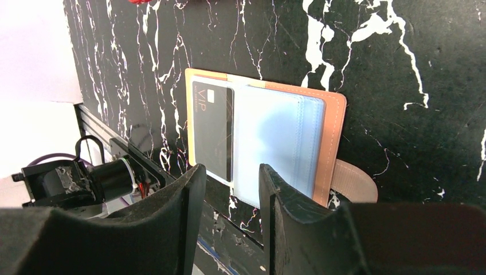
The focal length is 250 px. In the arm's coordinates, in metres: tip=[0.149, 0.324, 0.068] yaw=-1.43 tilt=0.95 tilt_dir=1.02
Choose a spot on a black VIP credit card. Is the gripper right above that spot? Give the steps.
Black VIP credit card: at (211, 95)
Going straight down, the gripper lands at: (274, 151)
Offset right in the picture ~ -0.072 m
Offset up in the picture ~ 0.031 m
Picture right, in the arm's axes = (cos(yaw), sin(yaw)) = (cos(-1.43), sin(-1.43)) = (0.140, -0.990)
Picture up, in the arm's axes = (-sin(yaw), cos(yaw)) = (0.990, 0.140)
Move = offset right * picture right + offset up * picture up = -0.072 * (0.140, -0.990) + 0.031 * (0.990, 0.140) = (0.021, 0.076) m
Goal = tip + move = (0.149, 0.324) + (0.021, 0.076) = (0.170, 0.400) m
Length of the move = sqrt(0.021**2 + 0.076**2) = 0.079 m
Lined up (within 0.02 m)? 0.079 >= 0.02, so no
